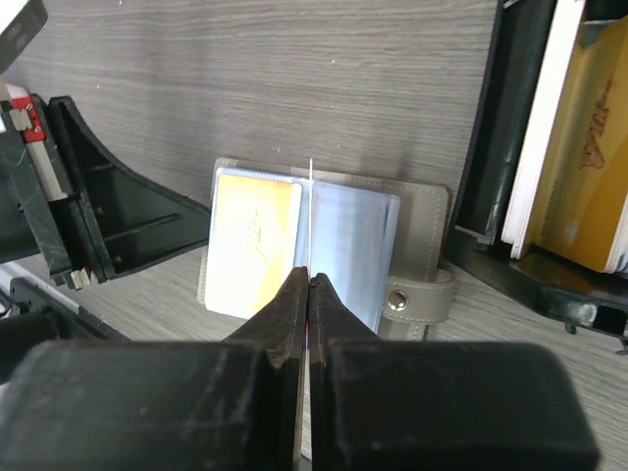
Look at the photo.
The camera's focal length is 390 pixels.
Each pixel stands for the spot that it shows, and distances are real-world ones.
| d(pixel (46, 288), pixel (561, 221)) | 488 mm |
| range to pixel (561, 221) | 151 mm |
| camera distance pixel (249, 127) minus pixel (456, 274) | 61 mm |
| pixel (173, 224) distance from pixel (293, 168) | 83 mm |
| range to pixel (293, 168) | 241 mm |
